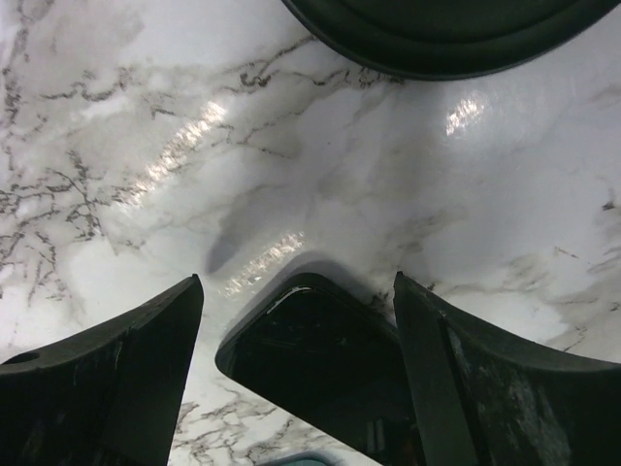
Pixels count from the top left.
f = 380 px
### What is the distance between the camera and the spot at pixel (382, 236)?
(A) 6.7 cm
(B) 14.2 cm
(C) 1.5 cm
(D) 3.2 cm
B

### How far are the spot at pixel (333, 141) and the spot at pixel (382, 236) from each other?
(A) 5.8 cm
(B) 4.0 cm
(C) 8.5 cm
B

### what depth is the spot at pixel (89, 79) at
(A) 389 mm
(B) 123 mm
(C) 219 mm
B

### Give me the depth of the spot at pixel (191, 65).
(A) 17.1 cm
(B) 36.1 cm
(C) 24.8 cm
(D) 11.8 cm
D

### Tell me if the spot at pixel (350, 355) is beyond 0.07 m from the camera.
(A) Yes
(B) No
A

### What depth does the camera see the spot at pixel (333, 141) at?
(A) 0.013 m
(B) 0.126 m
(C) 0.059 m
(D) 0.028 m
B

